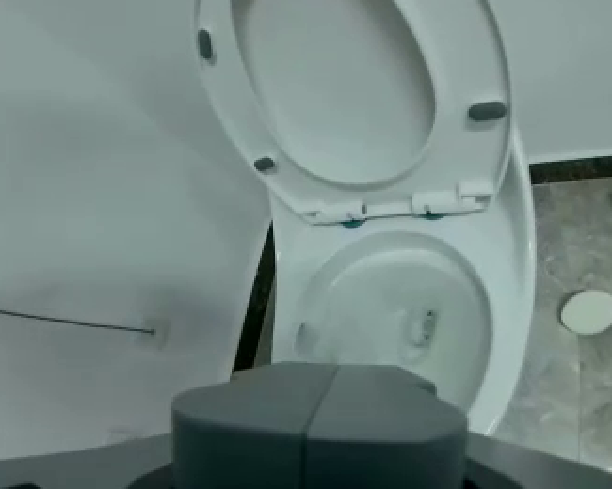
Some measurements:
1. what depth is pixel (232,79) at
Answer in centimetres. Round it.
approximately 37 centimetres
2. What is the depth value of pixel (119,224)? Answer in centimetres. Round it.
approximately 75 centimetres
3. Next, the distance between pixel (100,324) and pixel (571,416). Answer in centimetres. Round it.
approximately 117 centimetres
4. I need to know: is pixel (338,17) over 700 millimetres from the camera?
nope
